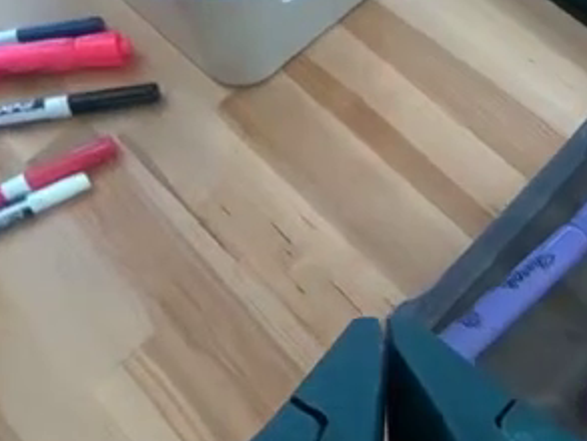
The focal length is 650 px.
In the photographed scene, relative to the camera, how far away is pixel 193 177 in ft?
1.101

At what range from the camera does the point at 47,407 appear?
29.5 cm

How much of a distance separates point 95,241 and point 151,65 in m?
0.105

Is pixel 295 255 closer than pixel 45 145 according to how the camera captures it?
Yes

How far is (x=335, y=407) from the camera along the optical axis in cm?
7.2

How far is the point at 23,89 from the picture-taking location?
14.31 inches

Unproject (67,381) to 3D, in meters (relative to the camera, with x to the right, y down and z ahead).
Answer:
(-0.103, 0.074, 0.300)

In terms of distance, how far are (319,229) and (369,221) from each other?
0.082ft

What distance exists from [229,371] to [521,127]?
193 mm

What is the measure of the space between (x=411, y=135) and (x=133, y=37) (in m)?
0.167

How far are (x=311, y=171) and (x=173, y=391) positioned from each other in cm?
12.6

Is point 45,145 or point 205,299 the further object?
point 45,145

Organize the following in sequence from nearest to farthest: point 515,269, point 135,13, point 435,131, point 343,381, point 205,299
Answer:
point 343,381
point 515,269
point 205,299
point 435,131
point 135,13

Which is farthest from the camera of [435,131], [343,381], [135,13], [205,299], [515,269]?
[135,13]

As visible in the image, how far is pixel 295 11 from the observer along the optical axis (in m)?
0.322

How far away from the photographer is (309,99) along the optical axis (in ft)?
1.145

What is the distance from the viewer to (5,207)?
0.326 meters

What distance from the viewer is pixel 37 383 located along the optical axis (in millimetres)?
300

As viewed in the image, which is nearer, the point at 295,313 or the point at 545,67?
the point at 295,313

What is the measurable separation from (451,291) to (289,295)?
2.99 inches

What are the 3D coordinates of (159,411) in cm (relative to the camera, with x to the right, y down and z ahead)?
(-5.9, 8.5, 29.1)

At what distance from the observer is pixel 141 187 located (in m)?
0.336

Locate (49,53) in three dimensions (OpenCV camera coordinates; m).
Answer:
(-0.130, -0.089, 0.355)
